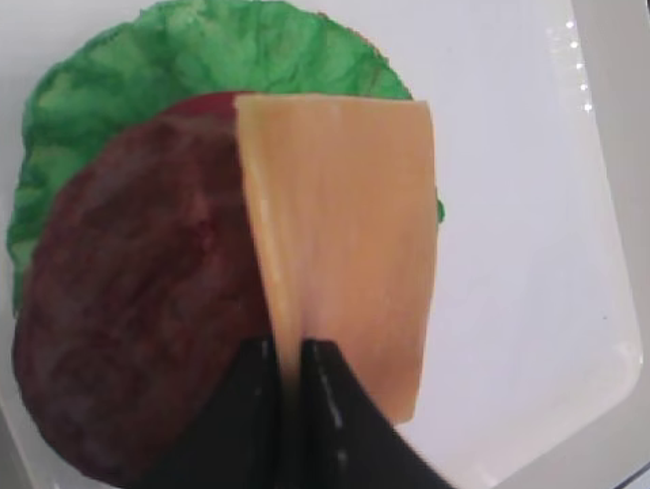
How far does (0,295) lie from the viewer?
168 millimetres

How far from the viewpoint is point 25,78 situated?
16.7cm

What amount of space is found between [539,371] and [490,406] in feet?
0.09

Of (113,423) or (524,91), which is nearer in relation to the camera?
(113,423)

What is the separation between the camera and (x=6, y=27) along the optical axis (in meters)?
0.16

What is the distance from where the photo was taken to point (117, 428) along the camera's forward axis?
138mm

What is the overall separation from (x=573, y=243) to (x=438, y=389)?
0.263 feet

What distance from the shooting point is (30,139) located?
6.01 inches

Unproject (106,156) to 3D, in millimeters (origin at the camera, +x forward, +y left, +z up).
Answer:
(145, 49, 19)

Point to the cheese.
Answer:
[352,245]

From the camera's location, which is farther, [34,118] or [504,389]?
[504,389]

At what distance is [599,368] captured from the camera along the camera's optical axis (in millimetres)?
281

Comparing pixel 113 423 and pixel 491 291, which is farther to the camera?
pixel 491 291

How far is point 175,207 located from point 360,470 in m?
0.08

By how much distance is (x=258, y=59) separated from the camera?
0.17m

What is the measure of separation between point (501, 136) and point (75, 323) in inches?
6.60

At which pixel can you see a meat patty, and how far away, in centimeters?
[128,340], 13.6 centimeters

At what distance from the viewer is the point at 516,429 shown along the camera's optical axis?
0.857 feet

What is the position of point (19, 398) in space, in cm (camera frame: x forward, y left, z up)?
(16.9, 7.8, -3.9)
